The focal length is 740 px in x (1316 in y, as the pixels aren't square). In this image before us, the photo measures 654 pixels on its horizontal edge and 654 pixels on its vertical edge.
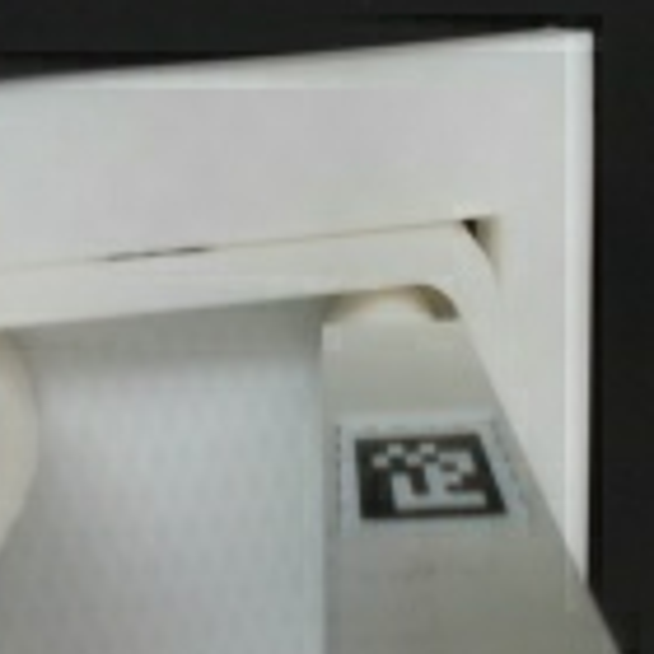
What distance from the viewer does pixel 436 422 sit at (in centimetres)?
12.2

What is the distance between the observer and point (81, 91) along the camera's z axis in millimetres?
154

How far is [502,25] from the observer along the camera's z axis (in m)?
0.182

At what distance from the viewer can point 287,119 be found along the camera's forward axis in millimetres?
156

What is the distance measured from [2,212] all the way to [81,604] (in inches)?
2.63

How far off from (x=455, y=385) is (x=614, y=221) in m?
0.089

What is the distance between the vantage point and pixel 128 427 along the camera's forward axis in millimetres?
191

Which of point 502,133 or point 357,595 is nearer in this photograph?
point 357,595

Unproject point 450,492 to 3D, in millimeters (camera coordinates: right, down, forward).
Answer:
(17, 13, 102)

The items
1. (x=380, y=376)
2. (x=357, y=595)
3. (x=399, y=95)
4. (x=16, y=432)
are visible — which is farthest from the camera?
(x=16, y=432)

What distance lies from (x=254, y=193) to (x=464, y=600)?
3.48 inches

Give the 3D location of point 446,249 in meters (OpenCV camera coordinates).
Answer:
(0.026, -0.009, 0.160)

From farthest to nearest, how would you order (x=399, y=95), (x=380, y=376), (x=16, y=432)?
1. (x=16, y=432)
2. (x=399, y=95)
3. (x=380, y=376)

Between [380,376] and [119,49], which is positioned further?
[119,49]

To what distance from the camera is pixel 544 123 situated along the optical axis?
6.16 inches

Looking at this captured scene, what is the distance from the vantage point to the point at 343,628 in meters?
0.079

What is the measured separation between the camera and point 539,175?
0.158 metres

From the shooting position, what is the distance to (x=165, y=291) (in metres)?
0.161

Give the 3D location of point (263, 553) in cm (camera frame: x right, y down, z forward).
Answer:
(-1.7, 3.4, 19.7)

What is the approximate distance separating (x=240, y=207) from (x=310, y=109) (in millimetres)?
19

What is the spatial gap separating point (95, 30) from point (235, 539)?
0.257 feet

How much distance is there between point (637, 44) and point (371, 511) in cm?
12.3

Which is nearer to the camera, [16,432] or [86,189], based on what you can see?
[86,189]
